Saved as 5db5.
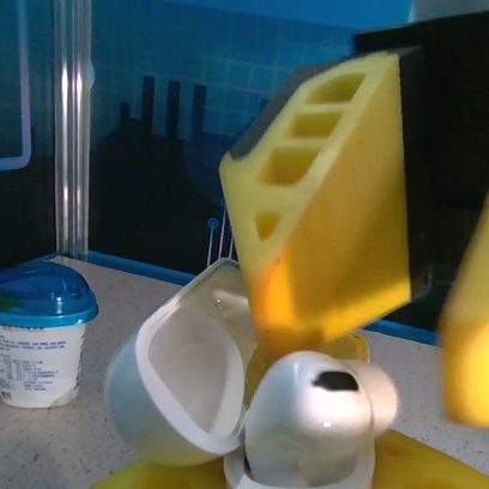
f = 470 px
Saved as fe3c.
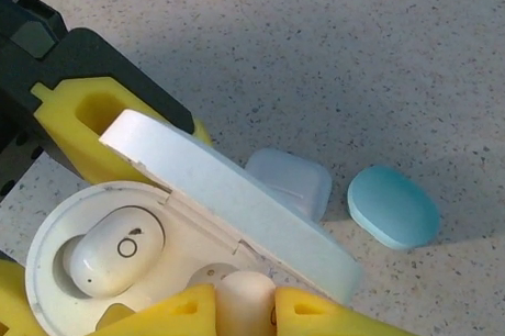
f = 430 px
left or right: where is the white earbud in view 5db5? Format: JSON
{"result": "right"}
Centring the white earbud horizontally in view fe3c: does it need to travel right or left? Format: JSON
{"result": "right"}
